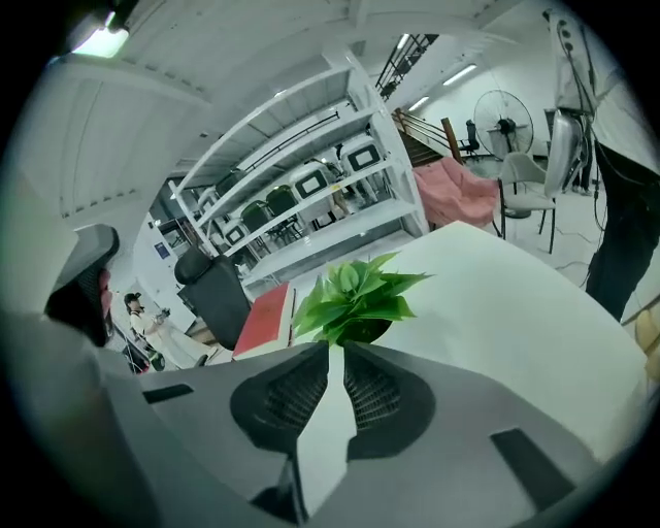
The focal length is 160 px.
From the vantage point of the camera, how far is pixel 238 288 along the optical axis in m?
0.695

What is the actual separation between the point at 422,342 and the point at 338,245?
192.8 cm

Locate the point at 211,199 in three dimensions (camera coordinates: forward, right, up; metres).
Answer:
(1.247, -1.210, 0.666)

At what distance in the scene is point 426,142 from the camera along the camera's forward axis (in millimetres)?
3526

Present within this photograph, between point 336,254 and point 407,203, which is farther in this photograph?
point 336,254

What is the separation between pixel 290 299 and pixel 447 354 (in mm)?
451

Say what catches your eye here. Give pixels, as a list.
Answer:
- plant (355, 293)

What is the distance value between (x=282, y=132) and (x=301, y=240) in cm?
128.8

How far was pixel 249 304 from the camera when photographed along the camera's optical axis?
73.9 centimetres

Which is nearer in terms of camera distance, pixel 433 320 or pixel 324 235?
pixel 433 320

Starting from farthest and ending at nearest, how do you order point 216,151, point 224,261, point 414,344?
point 216,151
point 224,261
point 414,344

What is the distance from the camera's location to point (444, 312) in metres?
0.238

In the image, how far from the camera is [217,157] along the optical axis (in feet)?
3.485

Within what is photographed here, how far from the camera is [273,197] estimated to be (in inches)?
53.80

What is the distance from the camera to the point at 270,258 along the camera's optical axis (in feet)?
6.301

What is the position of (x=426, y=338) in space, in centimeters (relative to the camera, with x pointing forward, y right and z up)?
(22.0, 15.3, -11.9)

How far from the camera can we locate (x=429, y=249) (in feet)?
1.317

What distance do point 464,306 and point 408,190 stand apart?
1.495m
